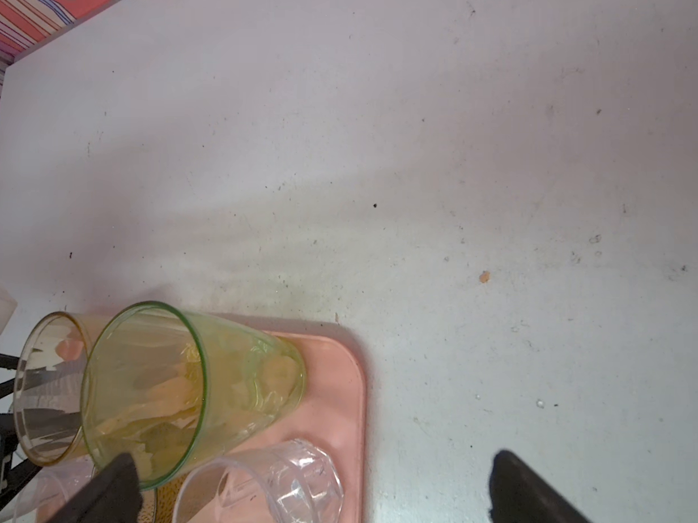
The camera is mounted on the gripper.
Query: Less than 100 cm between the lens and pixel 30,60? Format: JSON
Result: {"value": true}
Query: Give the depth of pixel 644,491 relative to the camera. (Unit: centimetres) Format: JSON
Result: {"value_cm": 21.7}
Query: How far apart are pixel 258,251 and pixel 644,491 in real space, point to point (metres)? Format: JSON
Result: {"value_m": 0.292}
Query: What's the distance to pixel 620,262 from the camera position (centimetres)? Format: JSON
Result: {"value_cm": 23.6}
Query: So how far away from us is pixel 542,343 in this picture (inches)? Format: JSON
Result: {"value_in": 9.6}
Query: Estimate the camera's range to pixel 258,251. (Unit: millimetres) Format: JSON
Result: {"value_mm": 339}
